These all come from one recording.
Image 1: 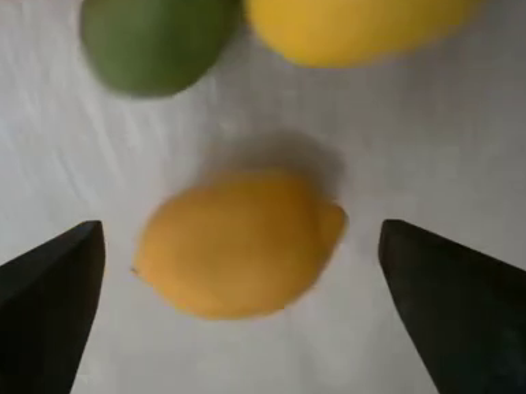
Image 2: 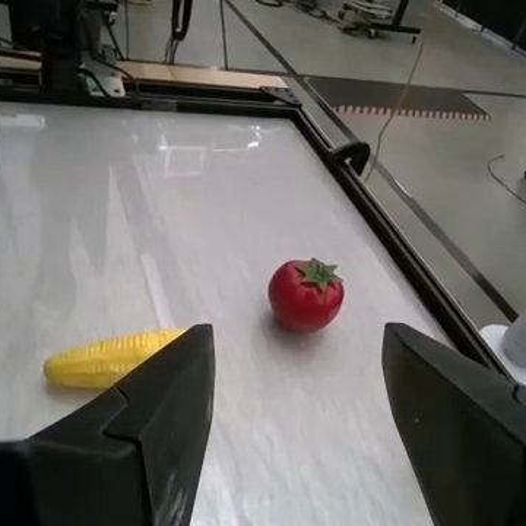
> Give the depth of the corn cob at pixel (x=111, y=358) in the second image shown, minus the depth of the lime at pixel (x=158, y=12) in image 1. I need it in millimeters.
237
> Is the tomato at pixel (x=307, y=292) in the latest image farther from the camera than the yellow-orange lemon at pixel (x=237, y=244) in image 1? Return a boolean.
True
